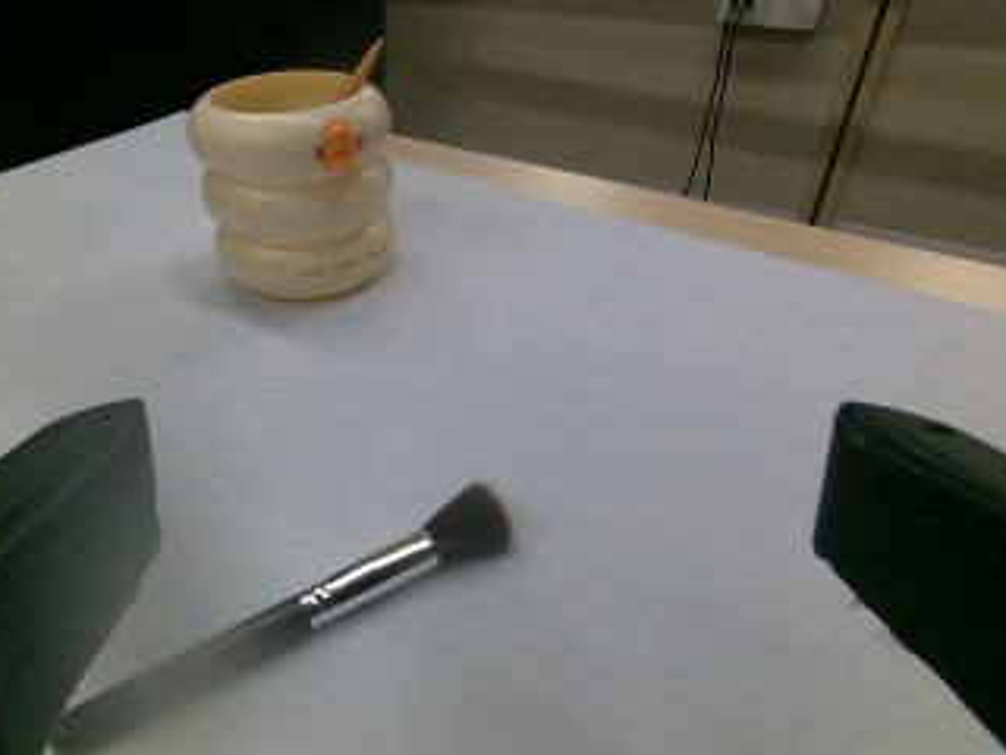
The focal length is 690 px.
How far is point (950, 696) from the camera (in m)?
0.188
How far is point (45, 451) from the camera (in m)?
0.074
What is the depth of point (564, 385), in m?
0.305
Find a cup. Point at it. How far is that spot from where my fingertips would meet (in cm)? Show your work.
Where the fingertips would meet: pixel (477, 416), depth ≈ 11.2 cm
Cup: pixel (287, 146), depth ≈ 31.2 cm
Forward = object depth - fingertip depth = 31.2 - 11.2 = 20.0 cm
Right of the fingertips ≈ -7.1 cm
Down from the fingertips ≈ -11.2 cm
Total distance = sqrt(forward^2 + right^2 + down^2) = sqrt(20.0^2 + (-7.1)^2 + (-11.2)^2) = 24.0 cm
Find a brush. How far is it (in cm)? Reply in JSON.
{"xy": [463, 533], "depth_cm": 22.6}
